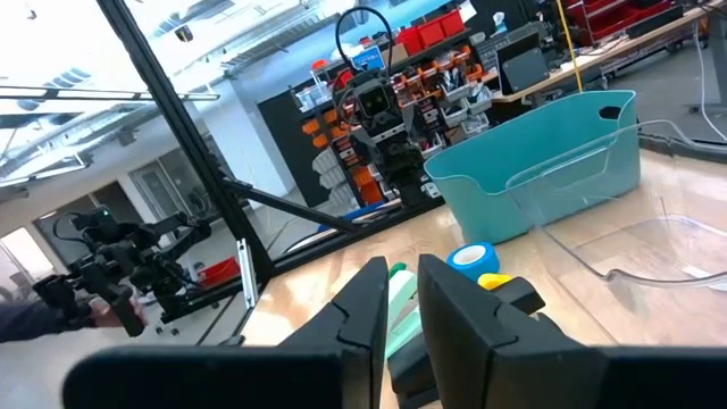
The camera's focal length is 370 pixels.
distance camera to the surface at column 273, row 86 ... 4.8 m
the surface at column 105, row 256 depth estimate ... 0.7 m
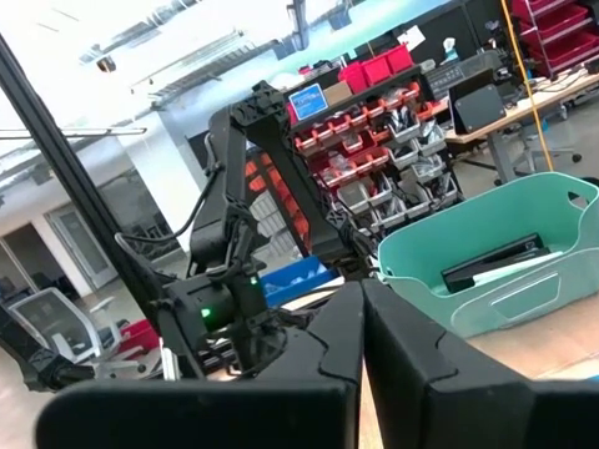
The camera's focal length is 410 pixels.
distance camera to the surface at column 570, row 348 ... 0.4 m
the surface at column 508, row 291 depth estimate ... 0.5 m
